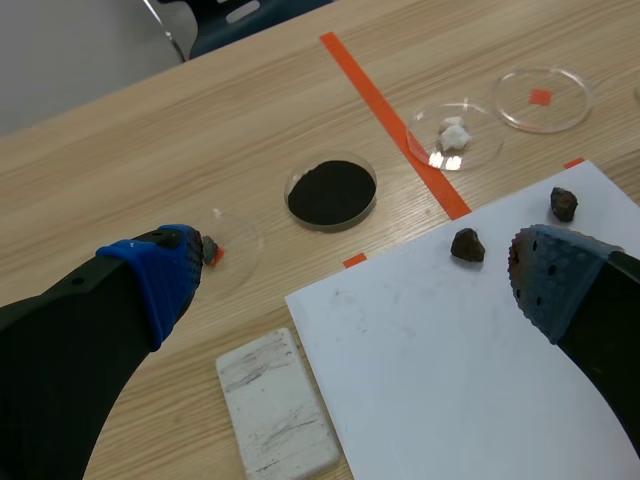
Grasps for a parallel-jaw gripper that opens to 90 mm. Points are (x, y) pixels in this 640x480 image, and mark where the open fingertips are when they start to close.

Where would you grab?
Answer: [[438, 242], [498, 258]]

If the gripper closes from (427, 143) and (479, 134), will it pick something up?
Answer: Yes

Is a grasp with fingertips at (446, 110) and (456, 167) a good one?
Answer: Yes

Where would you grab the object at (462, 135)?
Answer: [[433, 121], [472, 153]]

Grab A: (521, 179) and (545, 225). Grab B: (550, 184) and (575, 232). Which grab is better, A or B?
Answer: B

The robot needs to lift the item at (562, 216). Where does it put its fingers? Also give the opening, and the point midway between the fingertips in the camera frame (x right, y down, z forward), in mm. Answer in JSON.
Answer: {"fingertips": [[535, 212], [582, 203]], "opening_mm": 38, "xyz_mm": [196, -33, 325]}

